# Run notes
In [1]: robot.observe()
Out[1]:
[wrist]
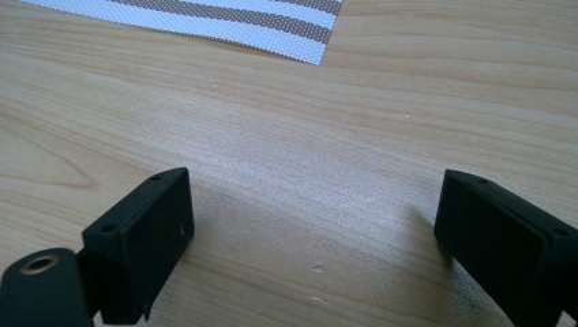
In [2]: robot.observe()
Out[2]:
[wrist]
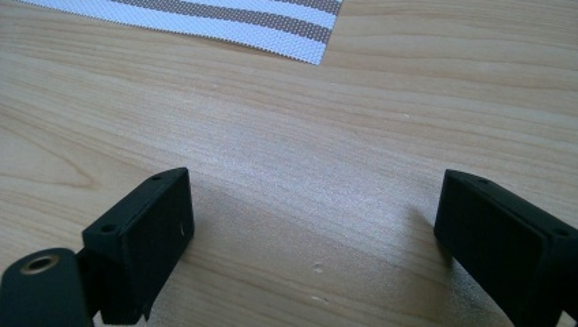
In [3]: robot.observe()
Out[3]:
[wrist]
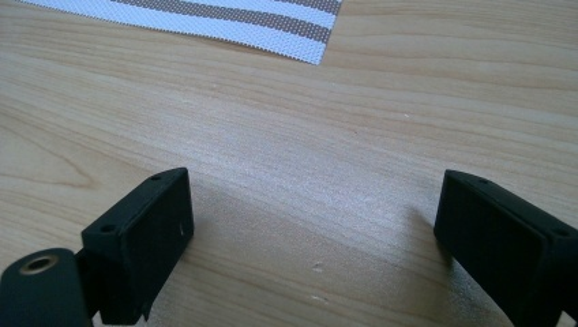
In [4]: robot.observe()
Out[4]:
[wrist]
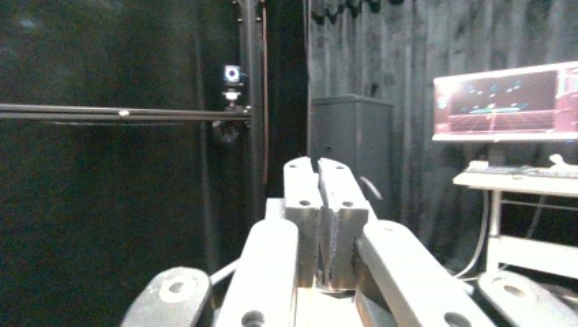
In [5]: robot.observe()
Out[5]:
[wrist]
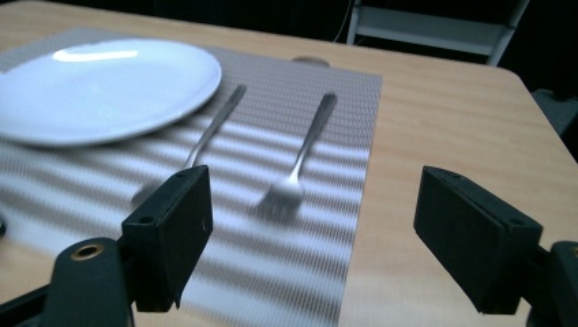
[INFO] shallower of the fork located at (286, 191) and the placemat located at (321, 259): placemat
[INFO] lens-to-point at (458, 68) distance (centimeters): 37
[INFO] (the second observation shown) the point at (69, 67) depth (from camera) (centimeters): 14
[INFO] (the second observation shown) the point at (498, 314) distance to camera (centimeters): 9
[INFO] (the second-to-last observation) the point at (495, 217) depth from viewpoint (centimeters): 150
